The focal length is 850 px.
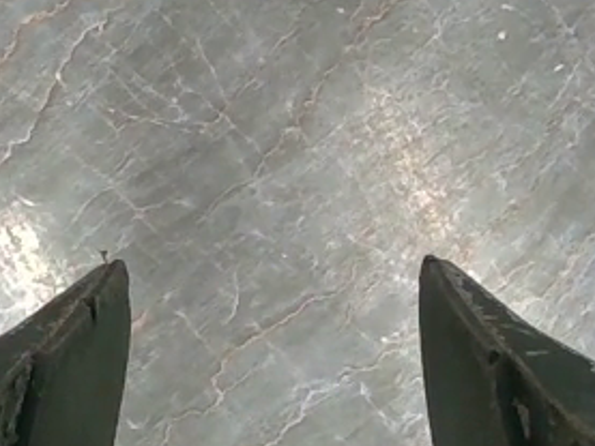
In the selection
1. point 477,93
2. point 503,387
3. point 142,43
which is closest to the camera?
point 503,387

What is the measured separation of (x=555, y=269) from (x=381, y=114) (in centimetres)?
9.2

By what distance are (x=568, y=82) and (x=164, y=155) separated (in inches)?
6.16

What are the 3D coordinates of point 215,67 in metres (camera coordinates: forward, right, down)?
(0.299, -0.029, -0.056)

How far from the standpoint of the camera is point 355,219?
31.4cm

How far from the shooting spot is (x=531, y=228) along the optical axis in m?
0.326

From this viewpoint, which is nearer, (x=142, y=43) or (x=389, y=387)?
(x=142, y=43)

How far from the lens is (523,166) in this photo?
0.323 m

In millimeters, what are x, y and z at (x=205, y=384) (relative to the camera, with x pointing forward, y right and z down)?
(310, -34, 59)

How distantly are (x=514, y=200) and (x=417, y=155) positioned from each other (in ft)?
0.139

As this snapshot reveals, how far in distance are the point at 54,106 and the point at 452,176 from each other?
0.147m

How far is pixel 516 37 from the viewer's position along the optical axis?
31.8cm

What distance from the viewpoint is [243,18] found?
0.299 metres

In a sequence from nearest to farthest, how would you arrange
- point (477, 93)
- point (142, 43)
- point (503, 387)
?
point (503, 387)
point (142, 43)
point (477, 93)

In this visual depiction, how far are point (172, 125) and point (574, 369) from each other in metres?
0.221

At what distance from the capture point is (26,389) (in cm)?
9.2

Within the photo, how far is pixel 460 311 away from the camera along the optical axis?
4.70 inches

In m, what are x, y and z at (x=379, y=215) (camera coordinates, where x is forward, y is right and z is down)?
(0.315, 0.030, -0.003)

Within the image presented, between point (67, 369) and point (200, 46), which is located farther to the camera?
point (200, 46)

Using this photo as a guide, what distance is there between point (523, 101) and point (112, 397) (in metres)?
0.230

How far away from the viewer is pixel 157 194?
0.300 meters

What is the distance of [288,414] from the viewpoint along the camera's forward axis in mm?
317
